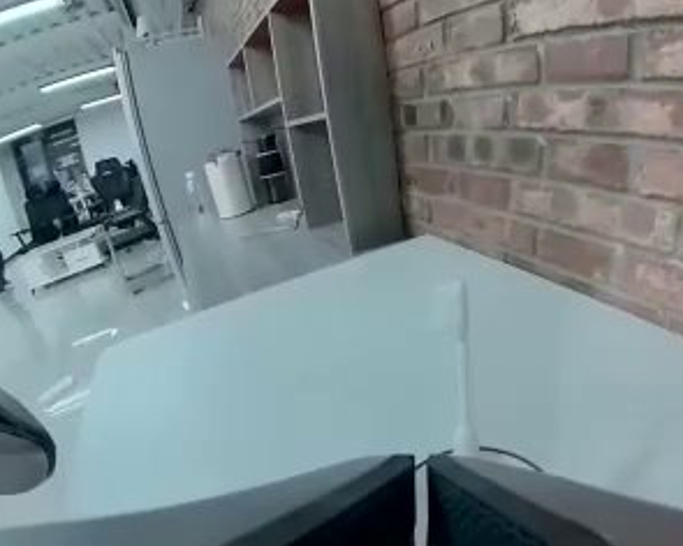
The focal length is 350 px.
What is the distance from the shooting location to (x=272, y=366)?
1.291 ft

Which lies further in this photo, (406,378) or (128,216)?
(128,216)

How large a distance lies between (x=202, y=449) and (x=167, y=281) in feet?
9.765

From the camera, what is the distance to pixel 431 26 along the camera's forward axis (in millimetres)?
476

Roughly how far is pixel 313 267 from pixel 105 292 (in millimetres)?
3221

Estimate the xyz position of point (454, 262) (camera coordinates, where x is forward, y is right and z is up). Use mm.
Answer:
(535, 178, 18)

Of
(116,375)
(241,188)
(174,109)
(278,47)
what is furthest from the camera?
(174,109)

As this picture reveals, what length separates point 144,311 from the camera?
2.521 m

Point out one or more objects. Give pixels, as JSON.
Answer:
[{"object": "toothbrush", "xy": [466, 359]}]

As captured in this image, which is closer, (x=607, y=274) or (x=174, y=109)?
(x=607, y=274)

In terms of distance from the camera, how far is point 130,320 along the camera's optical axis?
245.1 cm

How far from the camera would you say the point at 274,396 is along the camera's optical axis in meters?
0.347

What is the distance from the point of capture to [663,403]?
0.208 metres

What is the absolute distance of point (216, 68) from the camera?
1503 mm

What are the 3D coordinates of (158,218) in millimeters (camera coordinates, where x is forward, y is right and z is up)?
(1610, -857, 254)

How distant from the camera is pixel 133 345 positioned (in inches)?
19.74

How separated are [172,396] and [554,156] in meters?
0.523

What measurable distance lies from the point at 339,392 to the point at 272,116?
43.18 inches
